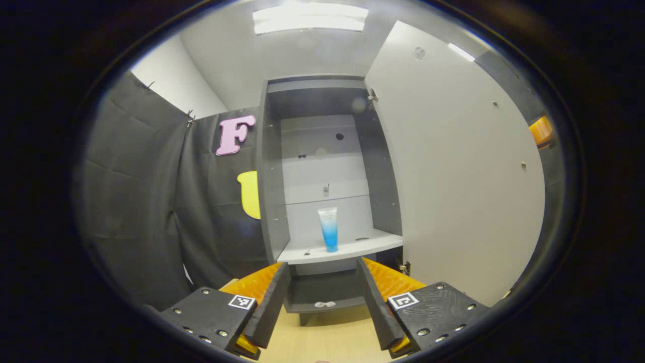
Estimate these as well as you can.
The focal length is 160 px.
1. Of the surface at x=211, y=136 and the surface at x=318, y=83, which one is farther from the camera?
the surface at x=211, y=136
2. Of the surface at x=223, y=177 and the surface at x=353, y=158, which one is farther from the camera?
the surface at x=223, y=177
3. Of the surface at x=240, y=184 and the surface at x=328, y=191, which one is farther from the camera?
the surface at x=240, y=184
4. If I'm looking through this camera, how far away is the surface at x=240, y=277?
0.784m
